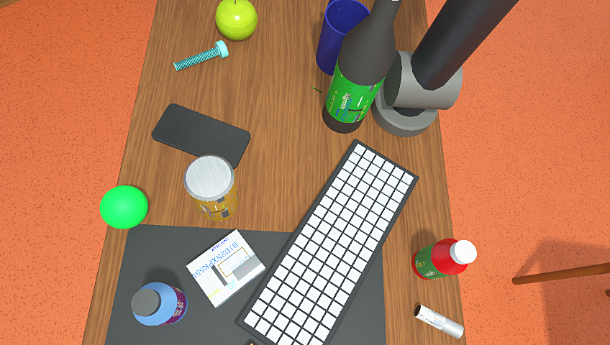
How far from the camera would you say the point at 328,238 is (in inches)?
23.07

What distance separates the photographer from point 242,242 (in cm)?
55.8

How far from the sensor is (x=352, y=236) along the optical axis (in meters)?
0.59

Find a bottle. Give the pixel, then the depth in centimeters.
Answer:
(443,259), 51.1 centimeters

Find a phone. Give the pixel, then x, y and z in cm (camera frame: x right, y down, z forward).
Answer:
[201,134], at (-17.7, -6.4, 63.6)

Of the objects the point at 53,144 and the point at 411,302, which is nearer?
the point at 411,302

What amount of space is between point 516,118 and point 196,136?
1.58m

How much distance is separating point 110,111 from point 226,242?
1202 millimetres

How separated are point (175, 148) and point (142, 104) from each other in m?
0.11

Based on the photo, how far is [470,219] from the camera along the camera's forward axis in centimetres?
149.8

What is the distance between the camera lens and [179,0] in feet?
2.44

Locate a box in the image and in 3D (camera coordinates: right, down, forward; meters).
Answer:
(226,268), at (-0.114, 0.139, 0.542)

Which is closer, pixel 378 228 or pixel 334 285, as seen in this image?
pixel 334 285

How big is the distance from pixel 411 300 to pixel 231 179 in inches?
13.23

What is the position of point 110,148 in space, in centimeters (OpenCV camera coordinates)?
(-74.9, -9.3, 144.0)

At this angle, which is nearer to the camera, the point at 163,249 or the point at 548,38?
the point at 163,249

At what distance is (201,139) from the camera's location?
2.075 ft

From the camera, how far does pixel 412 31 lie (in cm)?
78.2

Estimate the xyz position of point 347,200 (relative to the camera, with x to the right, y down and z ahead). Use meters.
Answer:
(0.069, 0.047, 0.615)

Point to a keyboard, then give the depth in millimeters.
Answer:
(329, 251), 581 millimeters

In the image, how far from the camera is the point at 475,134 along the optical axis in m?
1.65
